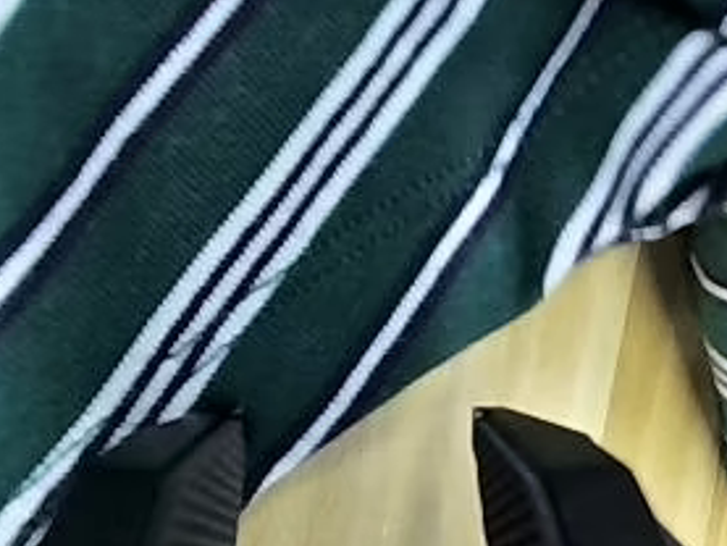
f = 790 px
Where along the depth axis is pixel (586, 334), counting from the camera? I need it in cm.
14.1 centimeters.
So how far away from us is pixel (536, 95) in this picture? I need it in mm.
111 millimeters.
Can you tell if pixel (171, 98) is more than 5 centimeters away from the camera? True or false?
True.
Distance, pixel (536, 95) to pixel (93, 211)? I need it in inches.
2.4 inches.
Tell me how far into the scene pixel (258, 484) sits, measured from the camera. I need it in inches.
4.1 inches.
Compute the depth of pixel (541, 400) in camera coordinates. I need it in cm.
13.5 centimeters.
